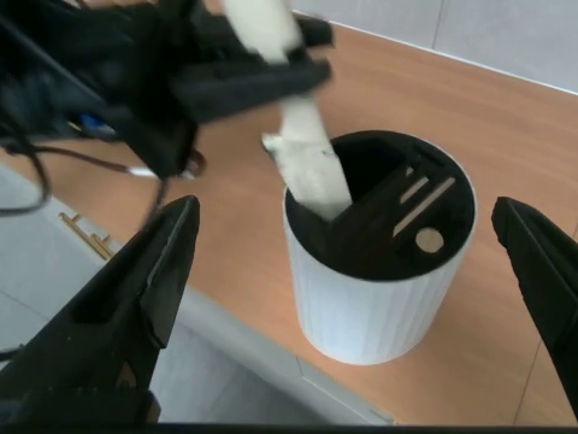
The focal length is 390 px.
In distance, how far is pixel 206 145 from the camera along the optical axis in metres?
0.61

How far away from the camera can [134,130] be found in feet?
0.76

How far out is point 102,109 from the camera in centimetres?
22.8

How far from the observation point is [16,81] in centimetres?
23.7

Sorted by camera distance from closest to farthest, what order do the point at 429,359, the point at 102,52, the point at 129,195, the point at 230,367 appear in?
1. the point at 102,52
2. the point at 429,359
3. the point at 129,195
4. the point at 230,367

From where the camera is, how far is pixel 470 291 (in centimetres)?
41.8

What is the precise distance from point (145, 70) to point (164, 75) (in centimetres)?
1.5

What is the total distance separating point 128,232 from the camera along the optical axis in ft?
1.73

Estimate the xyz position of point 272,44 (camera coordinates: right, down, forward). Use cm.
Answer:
(-0.9, -9.6, 22.0)

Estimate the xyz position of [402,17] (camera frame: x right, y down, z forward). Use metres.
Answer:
(0.194, -0.338, 0.649)

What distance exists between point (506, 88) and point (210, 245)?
519 millimetres

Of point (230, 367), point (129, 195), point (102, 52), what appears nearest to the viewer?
point (102, 52)

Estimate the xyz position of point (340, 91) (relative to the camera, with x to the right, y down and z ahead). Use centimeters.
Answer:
(8.6, -20.9, 64.8)

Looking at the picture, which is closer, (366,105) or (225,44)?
(225,44)

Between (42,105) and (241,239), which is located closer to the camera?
(42,105)

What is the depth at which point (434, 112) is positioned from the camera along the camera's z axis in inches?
23.16

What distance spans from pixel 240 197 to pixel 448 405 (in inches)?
13.75

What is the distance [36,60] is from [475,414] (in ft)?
1.41

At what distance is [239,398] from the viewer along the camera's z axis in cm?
109.4

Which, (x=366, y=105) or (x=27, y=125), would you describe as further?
(x=366, y=105)

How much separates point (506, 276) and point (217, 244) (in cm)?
34.2

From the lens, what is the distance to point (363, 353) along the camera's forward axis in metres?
0.36

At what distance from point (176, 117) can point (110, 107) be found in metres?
0.04
